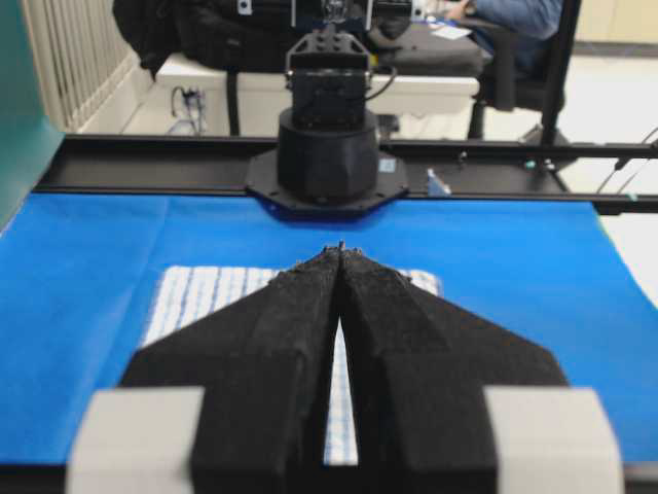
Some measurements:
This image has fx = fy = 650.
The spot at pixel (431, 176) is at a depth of 33.4 inches.
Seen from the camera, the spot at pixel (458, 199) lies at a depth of 32.9 inches.
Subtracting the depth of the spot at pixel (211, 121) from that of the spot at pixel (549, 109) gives -30.5 inches.
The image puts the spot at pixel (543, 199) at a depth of 33.0 inches.
